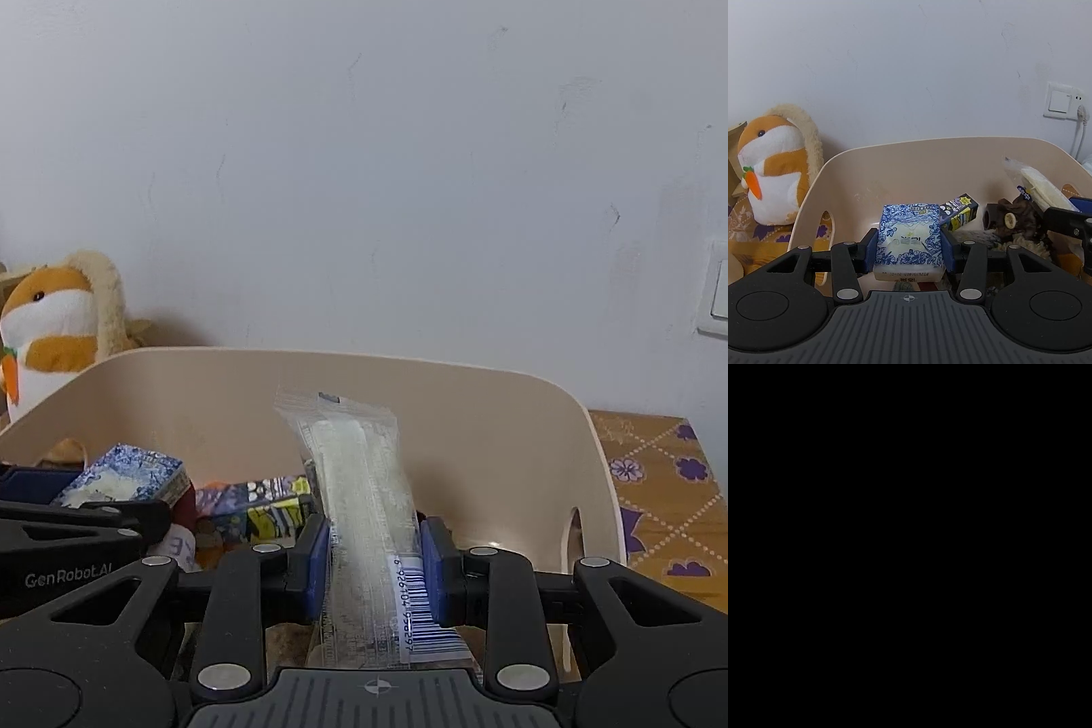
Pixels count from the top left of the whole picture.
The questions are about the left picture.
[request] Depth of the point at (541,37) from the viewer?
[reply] About 31.3 cm
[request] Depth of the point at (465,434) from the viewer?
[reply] About 27.5 cm
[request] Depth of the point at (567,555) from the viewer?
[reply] About 20.8 cm
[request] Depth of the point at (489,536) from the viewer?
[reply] About 29.1 cm
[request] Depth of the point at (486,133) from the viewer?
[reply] About 36.0 cm
